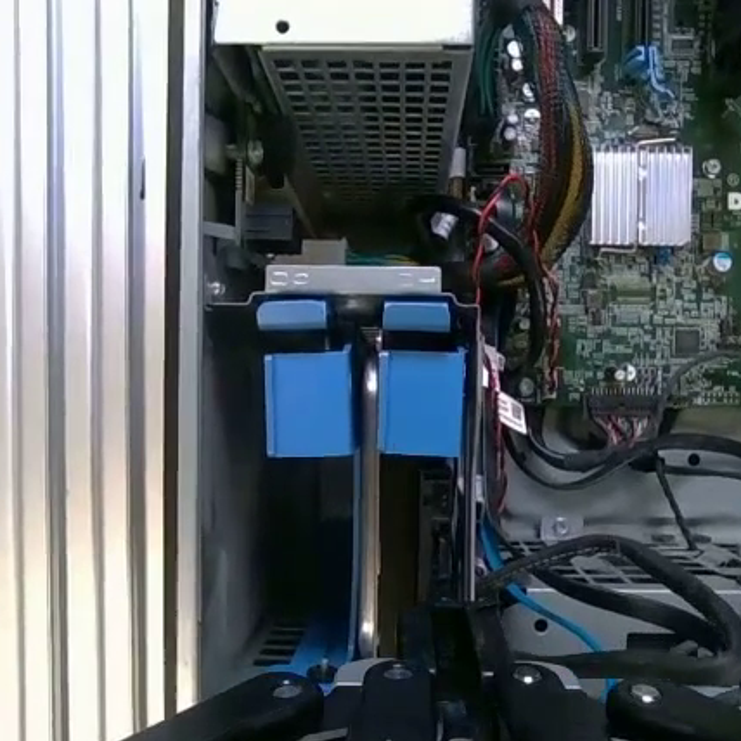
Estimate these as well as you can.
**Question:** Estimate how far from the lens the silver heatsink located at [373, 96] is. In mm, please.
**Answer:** 190 mm.

